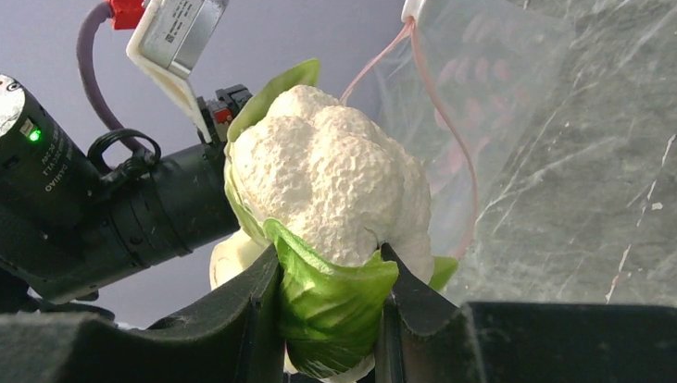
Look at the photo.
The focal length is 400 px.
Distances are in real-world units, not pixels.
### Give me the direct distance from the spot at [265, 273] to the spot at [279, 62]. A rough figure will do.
Somewhere around 65 centimetres.

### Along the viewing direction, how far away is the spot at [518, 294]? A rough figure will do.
About 40 centimetres from the camera.

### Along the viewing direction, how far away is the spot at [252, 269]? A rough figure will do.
The depth is 11 centimetres.

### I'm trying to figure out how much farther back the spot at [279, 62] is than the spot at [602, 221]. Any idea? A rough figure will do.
Depth difference is 35 centimetres.

